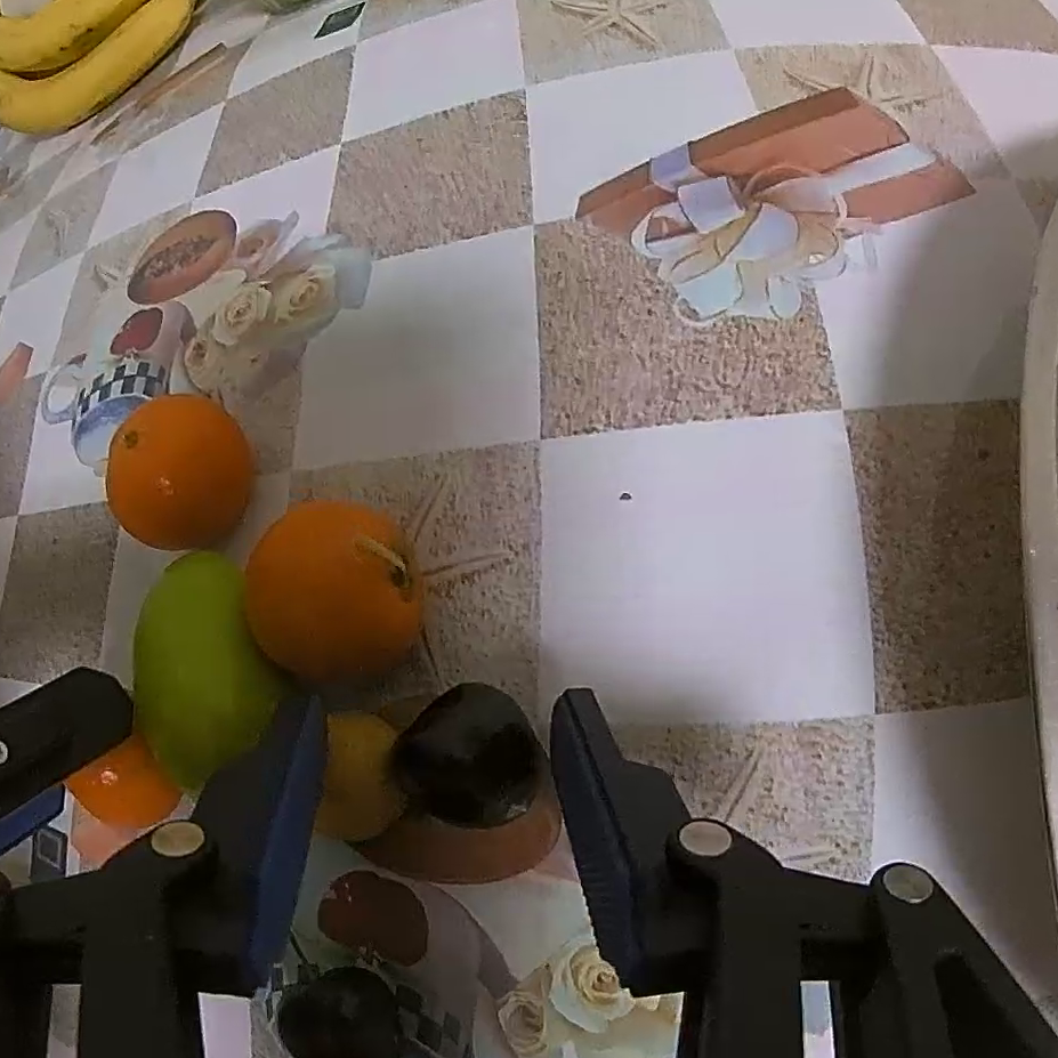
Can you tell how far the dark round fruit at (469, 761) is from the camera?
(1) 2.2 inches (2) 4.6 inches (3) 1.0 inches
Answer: (2)
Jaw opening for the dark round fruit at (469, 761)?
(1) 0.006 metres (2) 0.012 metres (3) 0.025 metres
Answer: (3)
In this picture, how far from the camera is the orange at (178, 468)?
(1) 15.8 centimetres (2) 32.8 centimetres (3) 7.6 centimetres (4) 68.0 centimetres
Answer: (1)
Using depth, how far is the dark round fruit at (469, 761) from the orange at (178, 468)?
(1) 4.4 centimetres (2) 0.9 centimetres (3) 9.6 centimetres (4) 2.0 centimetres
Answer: (3)
